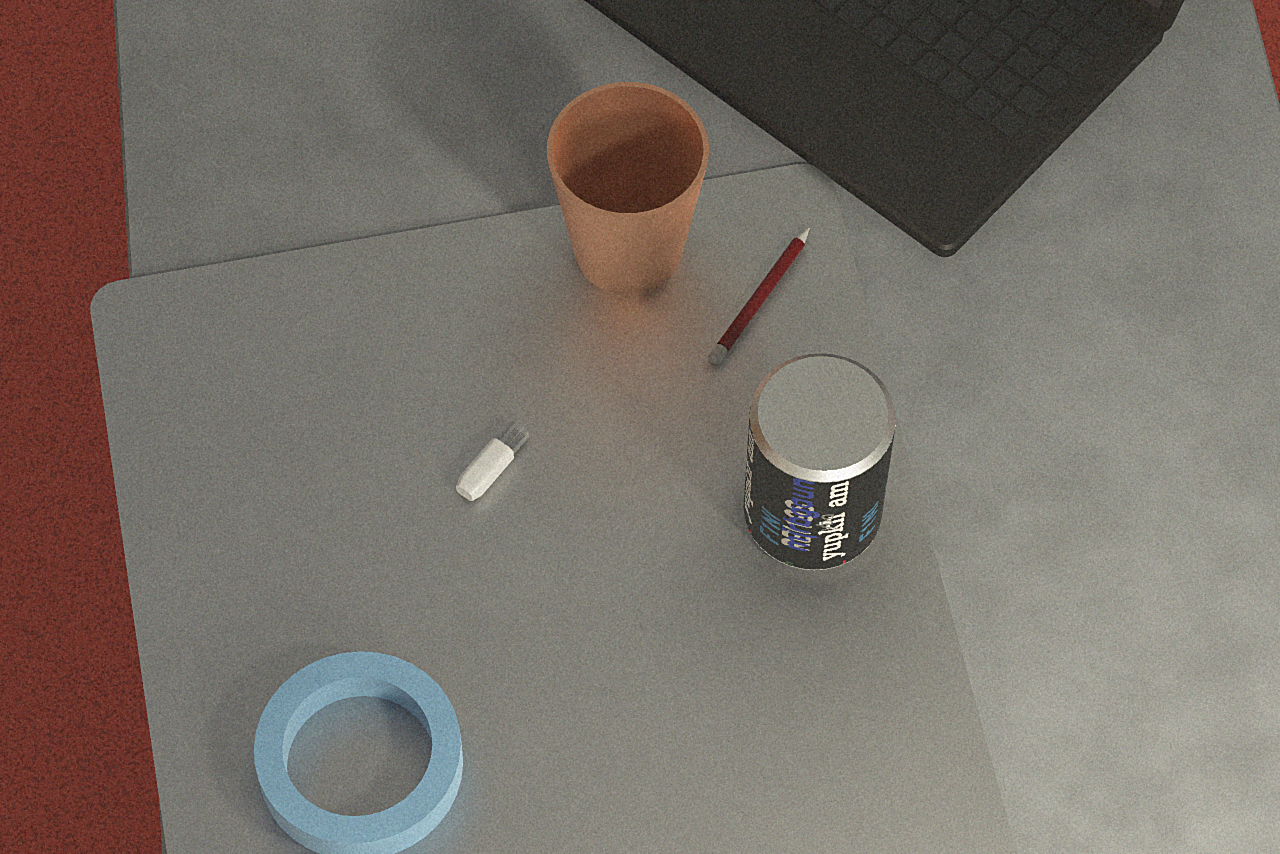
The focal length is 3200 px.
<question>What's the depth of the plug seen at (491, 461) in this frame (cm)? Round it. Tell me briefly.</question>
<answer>172 centimeters or so.</answer>
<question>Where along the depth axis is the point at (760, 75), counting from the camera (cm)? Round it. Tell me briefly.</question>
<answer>About 184 centimeters from the camera.</answer>
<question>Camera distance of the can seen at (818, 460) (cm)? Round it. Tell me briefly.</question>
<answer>Roughly 160 centimeters from the viewpoint.</answer>
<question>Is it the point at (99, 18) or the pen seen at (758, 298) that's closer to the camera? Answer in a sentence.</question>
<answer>The pen seen at (758, 298) sits closer.</answer>
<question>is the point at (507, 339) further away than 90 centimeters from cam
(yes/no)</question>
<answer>Yes</answer>
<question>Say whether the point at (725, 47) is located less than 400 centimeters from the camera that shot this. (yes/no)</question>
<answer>Yes</answer>
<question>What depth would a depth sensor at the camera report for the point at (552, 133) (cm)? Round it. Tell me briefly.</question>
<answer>171 centimeters or so.</answer>
